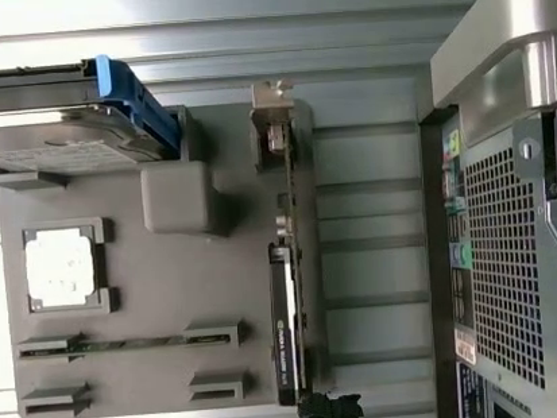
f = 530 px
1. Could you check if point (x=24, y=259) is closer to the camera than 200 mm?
no
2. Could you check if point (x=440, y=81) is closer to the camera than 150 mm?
no
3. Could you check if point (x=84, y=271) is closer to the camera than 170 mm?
no
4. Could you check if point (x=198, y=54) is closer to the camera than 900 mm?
yes
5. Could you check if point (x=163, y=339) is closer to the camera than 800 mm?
yes
